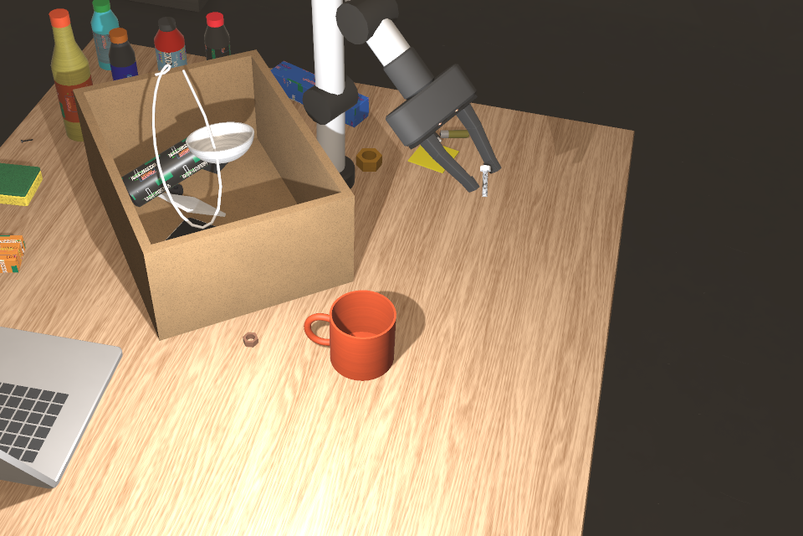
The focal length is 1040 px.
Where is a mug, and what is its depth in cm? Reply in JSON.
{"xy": [359, 322], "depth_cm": 148.1}
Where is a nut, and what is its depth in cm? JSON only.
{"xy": [369, 160], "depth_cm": 175.0}
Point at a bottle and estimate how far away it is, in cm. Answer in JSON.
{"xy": [101, 30], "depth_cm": 188.3}
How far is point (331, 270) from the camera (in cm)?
153.5
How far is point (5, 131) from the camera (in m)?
2.884
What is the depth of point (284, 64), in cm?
190.7
